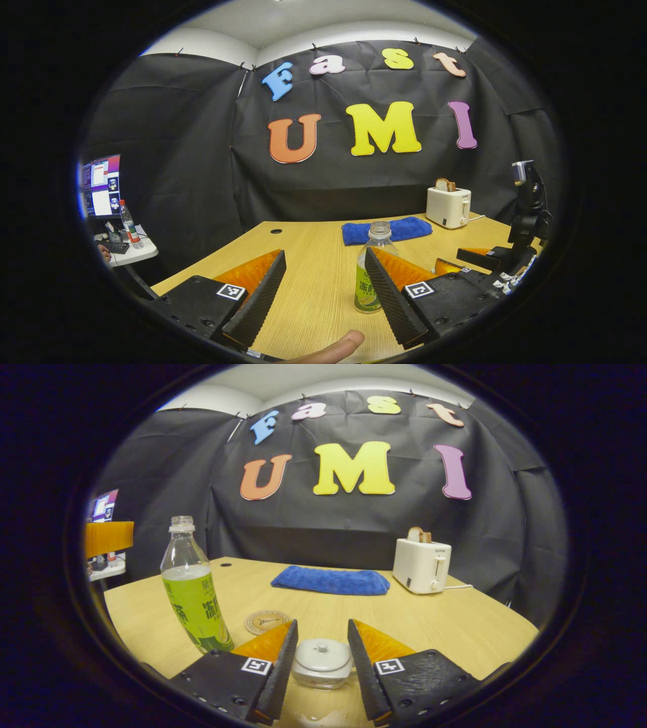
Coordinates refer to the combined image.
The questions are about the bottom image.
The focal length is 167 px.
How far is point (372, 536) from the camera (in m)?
0.67
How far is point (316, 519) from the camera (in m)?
0.73
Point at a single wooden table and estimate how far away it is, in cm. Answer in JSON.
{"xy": [455, 621], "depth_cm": 24.5}
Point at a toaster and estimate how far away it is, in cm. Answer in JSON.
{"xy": [422, 565], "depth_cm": 40.6}
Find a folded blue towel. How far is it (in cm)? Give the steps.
Location: (331, 580)
Endpoints: (275, 577), (390, 585)
Size in pixels = sqrt((390 - 275)^2 + (585 - 577)^2) = 115 px
Real size: about 37.0 cm
Distance = focal length * real size / size in pixels = 167 * 37.0 / 115 = 53.7 cm
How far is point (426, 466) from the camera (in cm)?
49.4
